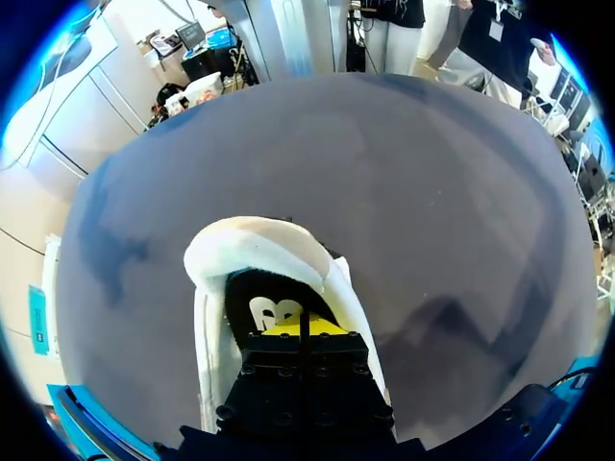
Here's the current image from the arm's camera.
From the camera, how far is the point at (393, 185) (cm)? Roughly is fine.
19

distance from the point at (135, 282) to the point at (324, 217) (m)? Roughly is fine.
0.26

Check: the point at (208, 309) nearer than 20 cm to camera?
yes

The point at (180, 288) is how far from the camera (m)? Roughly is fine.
0.18

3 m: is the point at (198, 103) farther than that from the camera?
no

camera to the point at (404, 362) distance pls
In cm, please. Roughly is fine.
13

